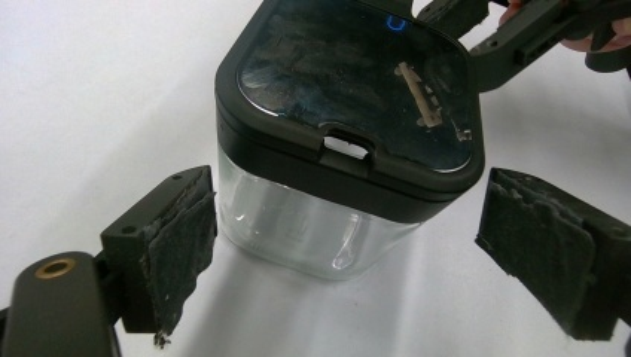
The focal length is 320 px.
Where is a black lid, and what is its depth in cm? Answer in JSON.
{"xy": [338, 70], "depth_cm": 9.3}
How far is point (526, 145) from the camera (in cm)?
23.5
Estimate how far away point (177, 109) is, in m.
0.180
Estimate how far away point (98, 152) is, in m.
0.155
